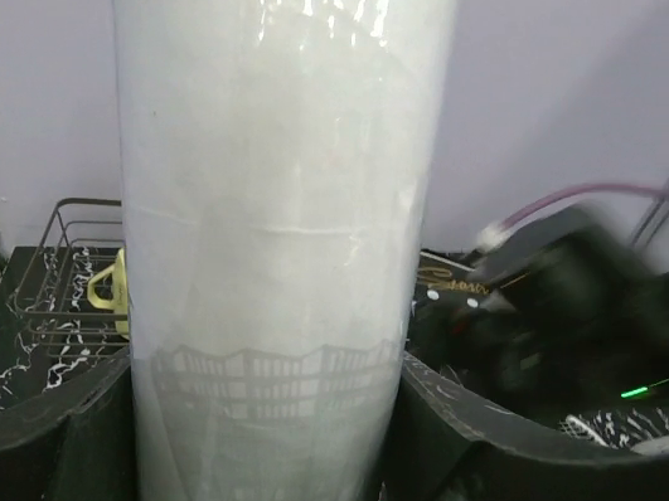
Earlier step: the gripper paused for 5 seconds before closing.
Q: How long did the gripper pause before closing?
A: 5 seconds
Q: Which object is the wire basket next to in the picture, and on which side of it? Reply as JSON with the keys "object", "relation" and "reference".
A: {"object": "wire basket", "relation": "left of", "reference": "large whitish cylinder"}
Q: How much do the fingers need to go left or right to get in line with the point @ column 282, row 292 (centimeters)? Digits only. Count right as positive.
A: 0.4
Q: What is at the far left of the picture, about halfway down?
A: A dark wire basket
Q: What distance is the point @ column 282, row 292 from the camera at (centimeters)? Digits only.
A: 8.2
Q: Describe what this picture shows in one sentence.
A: A large, shiny whitish cylindrical object is held up close between dark gripper fingers, with a wire basket, a blurry dark device and a pale wall behind it.
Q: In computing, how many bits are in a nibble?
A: Four bits
